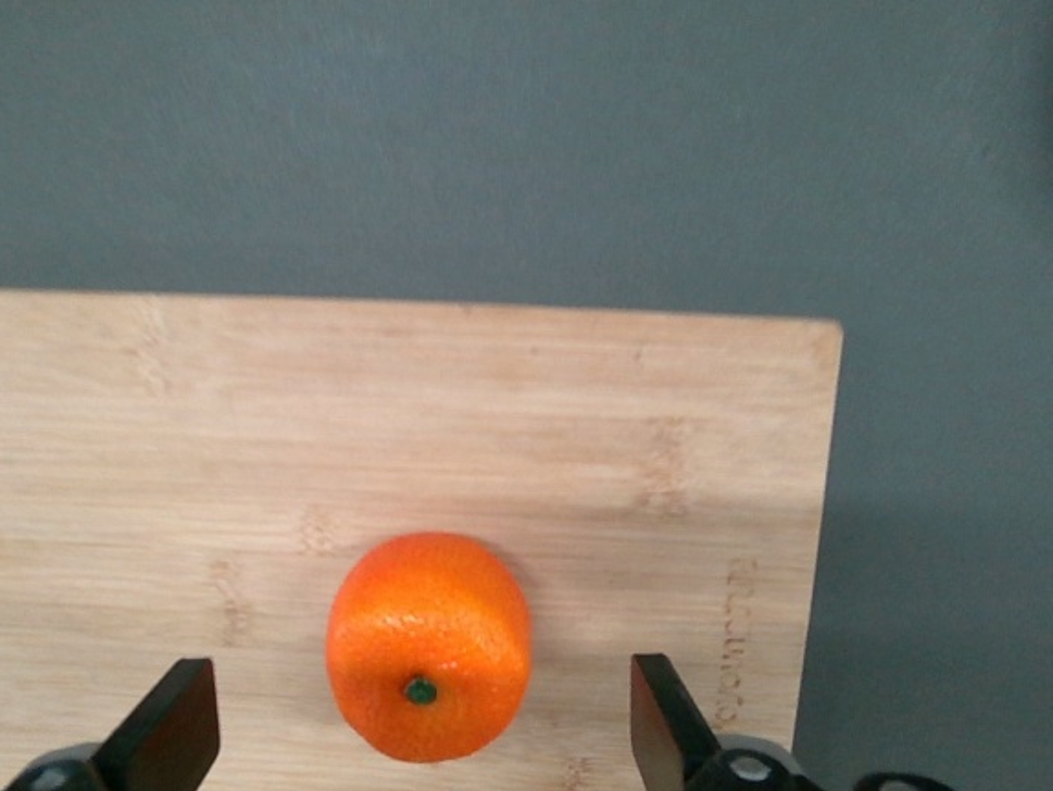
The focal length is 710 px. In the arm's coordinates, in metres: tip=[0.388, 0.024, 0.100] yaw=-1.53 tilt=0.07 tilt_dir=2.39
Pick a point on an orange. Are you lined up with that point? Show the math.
Orange: at (432, 619)
Spot straight below the gripper: (443, 628)
Offset right in the picture ≈ -0.003 m
Offset up in the picture ≈ 0.002 m
Picture right, in the arm's axes = (cos(yaw), sin(yaw)) = (cos(-1.53), sin(-1.53)) = (0.041, -0.999)
Picture up, in the arm's axes = (-sin(yaw), cos(yaw)) = (0.999, 0.041)
Move = offset right × picture right + offset up × picture up = -0.003 × (0.041, -0.999) + 0.002 × (0.999, 0.041) = (0.002, 0.003) m
New position = tip + move = (0.388, 0.024) + (0.002, 0.003) = (0.390, 0.027) m
Length of the move = √(0.002² + 0.003²) = 0.004 m
Lined up (within 0.02 m)? 0.004 < 0.02, so yes
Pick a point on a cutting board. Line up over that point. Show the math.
Cutting board: at (162, 476)
Spot straight below the gripper: (443, 628)
Offset right in the picture ≈ -0.107 m
Offset up in the picture ≈ 0.035 m
Picture right, in the arm's axes = (cos(yaw), sin(yaw)) = (cos(-1.53), sin(-1.53)) = (0.041, -0.999)
Picture up, in the arm's axes = (-sin(yaw), cos(yaw)) = (0.999, 0.041)
Move = offset right × picture right + offset up × picture up = -0.107 × (0.041, -0.999) + 0.035 × (0.999, 0.041) = (0.031, 0.108) m
New position = tip + move = (0.388, 0.024) + (0.031, 0.108) = (0.419, 0.132) m
Length of the move = √(0.031² + 0.108²) = 0.112 m
Already lined up (within 0.02 m)? 0.112 ≥ 0.02, so no
